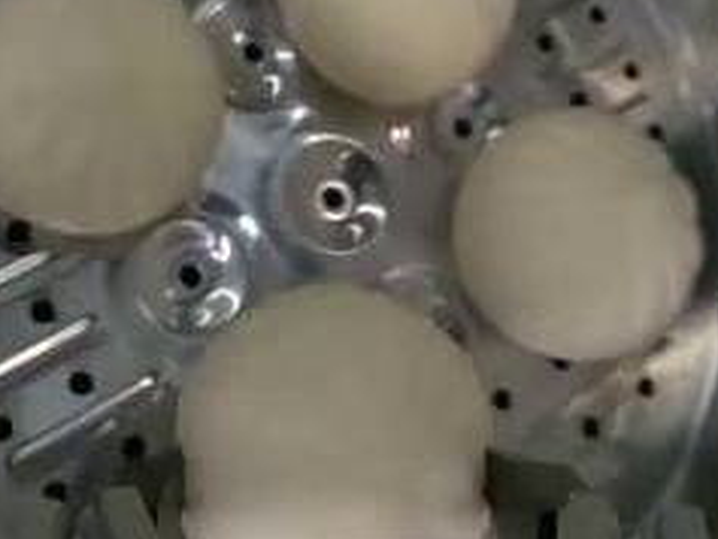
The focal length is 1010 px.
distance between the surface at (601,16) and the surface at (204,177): 14 centimeters
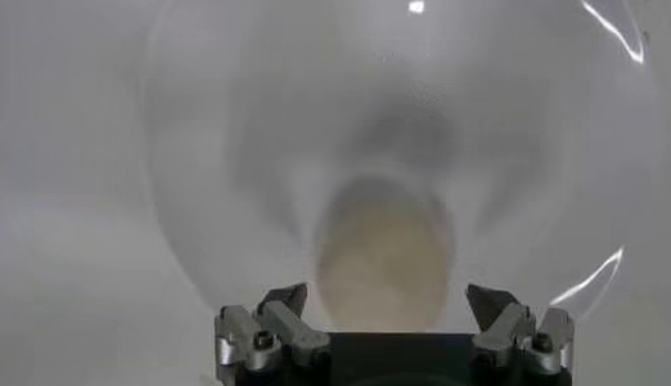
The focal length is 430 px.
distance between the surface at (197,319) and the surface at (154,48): 17 centimeters
